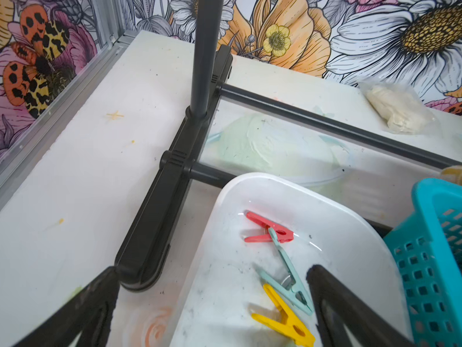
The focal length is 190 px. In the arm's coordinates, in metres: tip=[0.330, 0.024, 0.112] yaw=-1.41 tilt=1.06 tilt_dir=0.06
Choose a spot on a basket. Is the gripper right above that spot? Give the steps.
Basket: at (445, 240)
Going straight down, the gripper lands at: (197, 290)
Offset right in the image ≈ 0.162 m
Offset up in the image ≈ 0.023 m
Image right, in the arm's axes = (cos(yaw), sin(yaw)) = (cos(-1.41), sin(-1.41)) = (0.160, -0.987)
Image up, in the arm's axes = (-sin(yaw), cos(yaw)) = (0.987, 0.160)
Move = offset right · image right + offset up · image up = 0.162 · (0.160, -0.987) + 0.023 · (0.987, 0.160) = (0.049, -0.156) m
Target = tip + move = (0.330, 0.024) + (0.049, -0.156) = (0.379, -0.132) m
Distance to move = √(0.049² + (-0.156)²) = 0.164 m
Lined up (within 0.02 m)? 0.164 ≥ 0.02, so no
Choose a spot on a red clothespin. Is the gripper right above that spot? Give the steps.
Red clothespin: at (285, 235)
Going straight down, the gripper lands at: (197, 290)
Offset right in the image ≈ 0.095 m
Offset up in the image ≈ 0.049 m
Image right, in the arm's axes = (cos(yaw), sin(yaw)) = (cos(-1.41), sin(-1.41)) = (0.160, -0.987)
Image up, in the arm's axes = (-sin(yaw), cos(yaw)) = (0.987, 0.160)
Move = offset right · image right + offset up · image up = 0.095 · (0.160, -0.987) + 0.049 · (0.987, 0.160) = (0.064, -0.086) m
Target = tip + move = (0.330, 0.024) + (0.064, -0.086) = (0.394, -0.062) m
Distance to move = √(0.064² + (-0.086)²) = 0.107 m
Lined up (within 0.02 m)? 0.107 ≥ 0.02, so no
